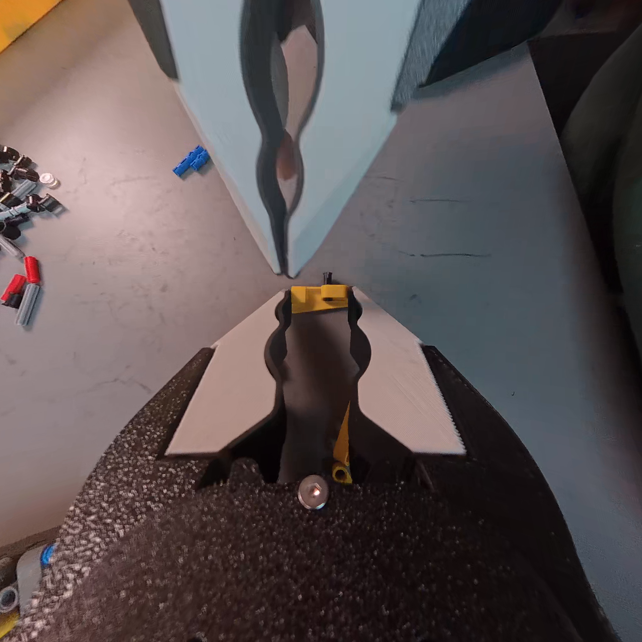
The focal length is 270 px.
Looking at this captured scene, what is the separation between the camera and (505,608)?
0.04m

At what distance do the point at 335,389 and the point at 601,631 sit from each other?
0.361ft

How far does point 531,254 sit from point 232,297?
180 millimetres

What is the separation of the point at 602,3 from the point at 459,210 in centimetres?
212.3

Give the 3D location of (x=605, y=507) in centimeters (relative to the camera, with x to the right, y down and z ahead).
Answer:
(14.0, 9.1, 13.2)

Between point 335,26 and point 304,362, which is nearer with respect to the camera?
point 335,26

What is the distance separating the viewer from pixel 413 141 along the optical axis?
18.0 cm

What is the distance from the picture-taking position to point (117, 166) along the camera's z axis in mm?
173

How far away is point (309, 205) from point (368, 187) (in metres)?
0.10

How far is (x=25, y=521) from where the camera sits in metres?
0.13

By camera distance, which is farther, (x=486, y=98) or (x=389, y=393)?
(x=486, y=98)

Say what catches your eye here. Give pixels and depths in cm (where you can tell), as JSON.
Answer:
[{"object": "black pin", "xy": [327, 276], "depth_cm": 15.5}, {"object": "yellow holed beam", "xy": [342, 437]}]

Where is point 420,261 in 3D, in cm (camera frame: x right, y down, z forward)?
(5.9, -3.5, 16.1)

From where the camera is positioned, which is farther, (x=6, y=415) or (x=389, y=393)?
(x=6, y=415)

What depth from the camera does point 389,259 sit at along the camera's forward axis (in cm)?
16.1

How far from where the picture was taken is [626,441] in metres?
0.14

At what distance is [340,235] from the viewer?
0.17 meters

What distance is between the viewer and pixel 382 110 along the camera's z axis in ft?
0.23
